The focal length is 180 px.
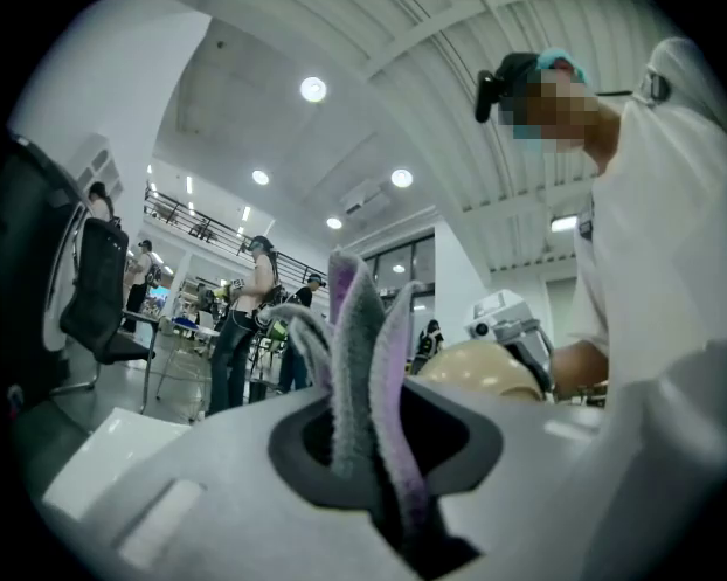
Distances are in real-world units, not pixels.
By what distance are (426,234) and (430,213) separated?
2.383ft

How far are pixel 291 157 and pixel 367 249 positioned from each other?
4202 millimetres

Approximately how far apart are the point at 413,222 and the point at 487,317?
5.812 metres

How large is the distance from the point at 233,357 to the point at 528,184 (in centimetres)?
342.8

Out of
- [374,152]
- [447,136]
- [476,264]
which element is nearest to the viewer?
[447,136]

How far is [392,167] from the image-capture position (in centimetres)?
446.5

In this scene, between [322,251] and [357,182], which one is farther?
[322,251]

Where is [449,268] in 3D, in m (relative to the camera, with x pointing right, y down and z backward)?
(2.203, -0.578, -4.215)

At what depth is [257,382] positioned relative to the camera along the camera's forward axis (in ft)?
1.219

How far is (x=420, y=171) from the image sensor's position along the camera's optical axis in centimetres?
149.9

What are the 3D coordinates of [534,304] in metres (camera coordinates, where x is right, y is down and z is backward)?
(3.295, 0.275, -2.537)

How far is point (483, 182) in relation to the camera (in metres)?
1.625

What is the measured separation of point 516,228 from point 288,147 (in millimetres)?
6155

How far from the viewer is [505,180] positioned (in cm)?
147.4

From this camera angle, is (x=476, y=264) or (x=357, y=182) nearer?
(x=476, y=264)

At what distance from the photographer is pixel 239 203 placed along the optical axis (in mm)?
5646

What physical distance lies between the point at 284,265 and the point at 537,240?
7148 mm

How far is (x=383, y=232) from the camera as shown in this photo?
608.8cm

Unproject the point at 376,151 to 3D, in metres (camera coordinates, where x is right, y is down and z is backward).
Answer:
(0.310, -3.824, -4.099)

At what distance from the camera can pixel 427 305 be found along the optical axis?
4.817 m

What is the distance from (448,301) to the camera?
3975mm

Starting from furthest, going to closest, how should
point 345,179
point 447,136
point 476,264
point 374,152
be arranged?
point 345,179, point 374,152, point 476,264, point 447,136
